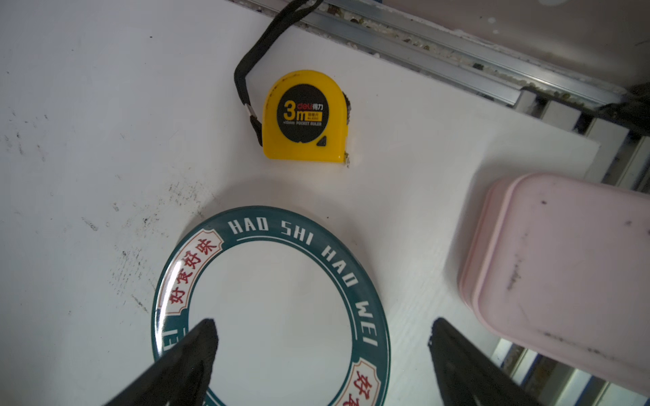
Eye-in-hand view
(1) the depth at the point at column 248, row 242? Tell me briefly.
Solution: The point at column 248, row 242 sits 7.0 in from the camera.
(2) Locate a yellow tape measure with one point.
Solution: column 305, row 117
